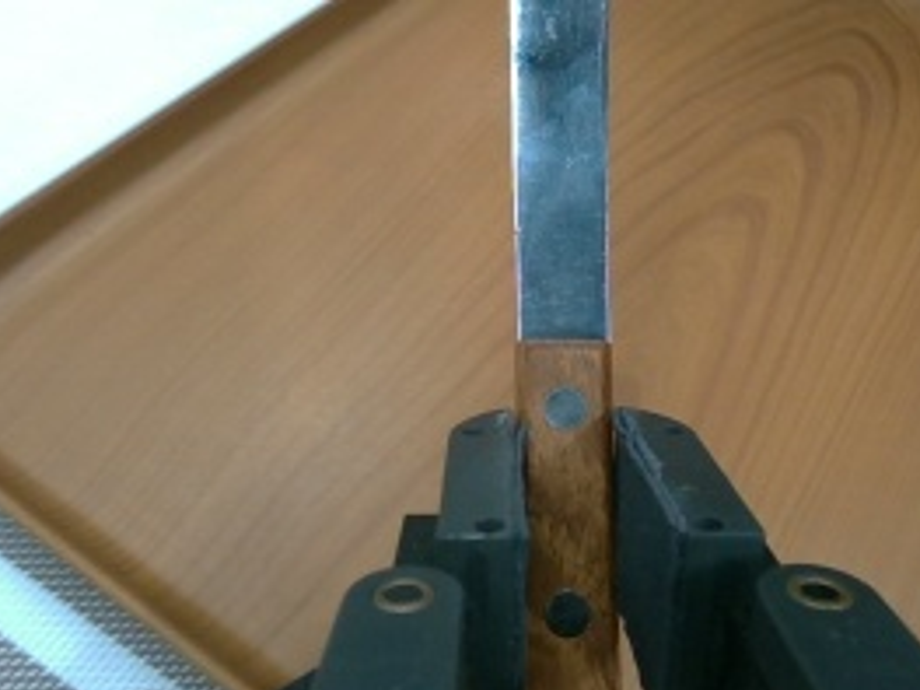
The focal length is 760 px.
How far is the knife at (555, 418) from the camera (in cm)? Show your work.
Real span ≈ 1.0 cm
Edge pixels: (522, 418), (606, 418)
Span in pixels = 606 - 522 = 84 px
Depth = focal length · real span / span in pixels = 760 · 1.0 / 84 = 9.0 cm
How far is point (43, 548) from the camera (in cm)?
15.9
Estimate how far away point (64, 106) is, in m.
0.216
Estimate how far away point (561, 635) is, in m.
0.090
